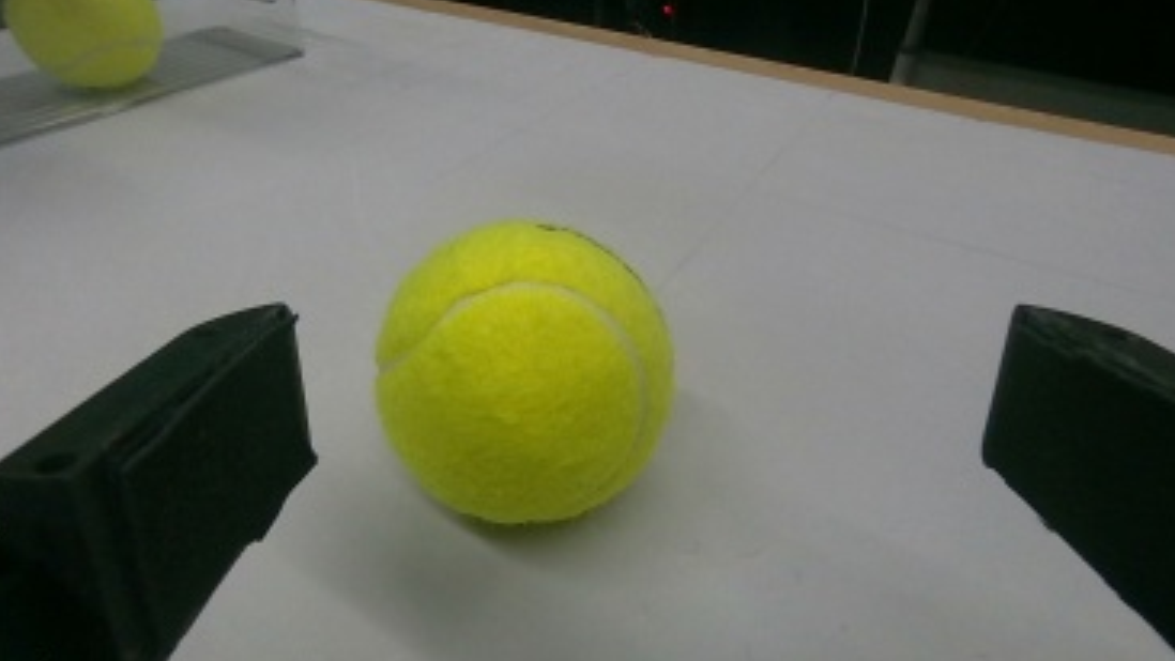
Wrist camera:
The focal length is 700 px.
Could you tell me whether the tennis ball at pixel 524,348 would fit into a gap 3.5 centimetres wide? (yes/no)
No
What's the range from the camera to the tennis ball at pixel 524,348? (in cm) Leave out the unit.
12.6
